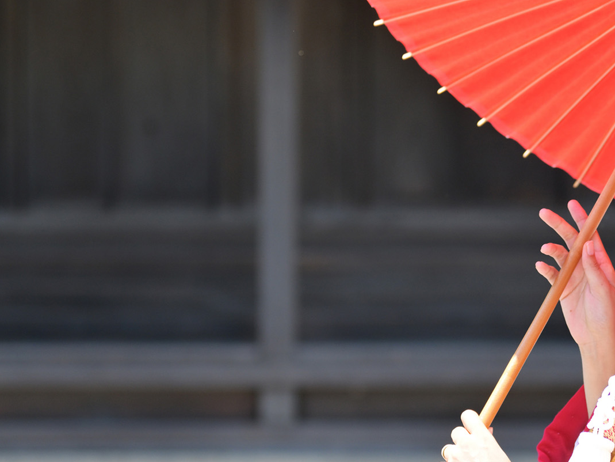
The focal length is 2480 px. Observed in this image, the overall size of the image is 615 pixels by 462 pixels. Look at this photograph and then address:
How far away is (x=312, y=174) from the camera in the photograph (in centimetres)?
1486

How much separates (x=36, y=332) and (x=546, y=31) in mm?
10138

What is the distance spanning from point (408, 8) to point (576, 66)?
1.12 ft

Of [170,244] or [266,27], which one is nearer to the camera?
[266,27]

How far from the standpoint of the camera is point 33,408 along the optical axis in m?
12.7

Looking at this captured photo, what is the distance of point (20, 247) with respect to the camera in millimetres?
14395

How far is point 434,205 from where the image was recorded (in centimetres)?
1483

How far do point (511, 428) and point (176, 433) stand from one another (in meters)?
1.67

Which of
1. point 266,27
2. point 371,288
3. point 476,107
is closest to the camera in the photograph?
point 476,107

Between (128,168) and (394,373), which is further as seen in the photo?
(128,168)

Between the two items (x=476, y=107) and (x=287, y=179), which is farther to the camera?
(x=287, y=179)

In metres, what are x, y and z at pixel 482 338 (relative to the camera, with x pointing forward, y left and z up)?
(13.97, -0.99, -0.61)

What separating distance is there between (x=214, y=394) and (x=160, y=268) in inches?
78.7

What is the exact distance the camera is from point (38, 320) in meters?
14.2

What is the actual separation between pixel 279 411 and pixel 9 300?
241 cm

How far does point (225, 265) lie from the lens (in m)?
14.5

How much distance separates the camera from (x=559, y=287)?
3753 millimetres

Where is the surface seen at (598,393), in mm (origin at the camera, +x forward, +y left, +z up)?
(3704, -437, -244)

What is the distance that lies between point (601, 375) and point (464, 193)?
11253 millimetres

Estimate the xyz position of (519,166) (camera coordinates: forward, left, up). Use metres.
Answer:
(14.91, -1.27, 0.39)

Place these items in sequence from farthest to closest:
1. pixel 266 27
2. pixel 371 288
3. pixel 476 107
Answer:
1. pixel 371 288
2. pixel 266 27
3. pixel 476 107

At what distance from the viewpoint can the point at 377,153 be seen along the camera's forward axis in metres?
14.9

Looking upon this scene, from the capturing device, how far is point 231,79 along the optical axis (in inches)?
577
